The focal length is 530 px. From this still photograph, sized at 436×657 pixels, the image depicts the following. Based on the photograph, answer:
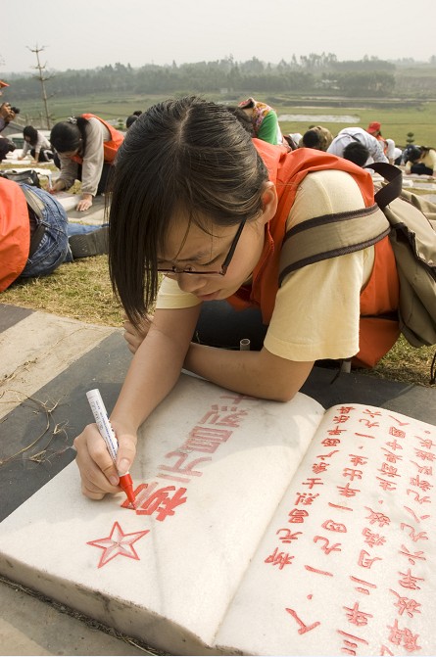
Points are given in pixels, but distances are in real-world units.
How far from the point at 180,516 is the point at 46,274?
7.84ft

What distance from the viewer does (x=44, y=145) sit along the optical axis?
12.7 m

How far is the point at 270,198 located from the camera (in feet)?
4.03

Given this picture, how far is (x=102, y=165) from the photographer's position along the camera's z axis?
5.10 metres

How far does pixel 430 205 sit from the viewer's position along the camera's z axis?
196 cm

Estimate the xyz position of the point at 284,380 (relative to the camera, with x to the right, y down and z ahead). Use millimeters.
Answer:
(174, 135, 1395)

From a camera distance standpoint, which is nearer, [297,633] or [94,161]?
[297,633]

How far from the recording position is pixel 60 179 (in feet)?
17.8

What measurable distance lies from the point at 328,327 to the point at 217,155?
0.49m

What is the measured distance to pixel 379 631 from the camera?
2.93ft

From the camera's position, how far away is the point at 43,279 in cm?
313

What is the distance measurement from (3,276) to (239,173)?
2129 millimetres

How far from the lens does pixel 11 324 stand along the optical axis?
241 centimetres

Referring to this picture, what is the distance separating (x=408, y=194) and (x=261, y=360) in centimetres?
98

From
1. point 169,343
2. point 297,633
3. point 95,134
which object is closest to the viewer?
point 297,633

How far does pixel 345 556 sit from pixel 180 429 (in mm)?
549

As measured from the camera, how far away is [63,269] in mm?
3350

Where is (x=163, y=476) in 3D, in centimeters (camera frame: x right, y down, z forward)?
(-13, 35, 125)

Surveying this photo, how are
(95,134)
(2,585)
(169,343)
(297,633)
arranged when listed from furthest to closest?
(95,134) > (169,343) > (2,585) > (297,633)

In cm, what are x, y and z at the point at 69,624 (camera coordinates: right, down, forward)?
(-29, 58, 104)

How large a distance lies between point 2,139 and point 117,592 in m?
8.99

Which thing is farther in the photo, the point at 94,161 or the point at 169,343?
the point at 94,161

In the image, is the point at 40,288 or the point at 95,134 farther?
the point at 95,134
